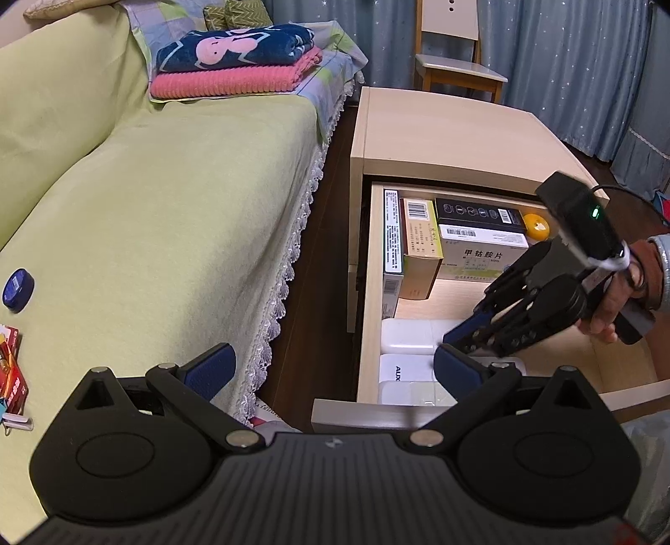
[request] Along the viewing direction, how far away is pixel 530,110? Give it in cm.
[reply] 150.3 centimetres.
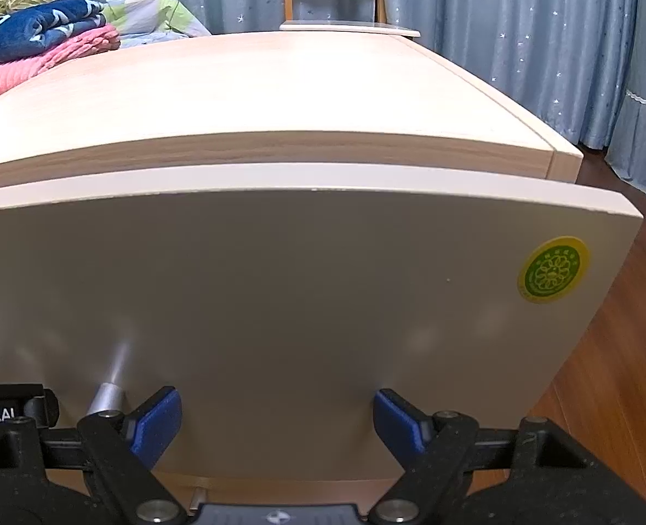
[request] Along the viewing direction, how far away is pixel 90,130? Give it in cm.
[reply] 12.5 centimetres.
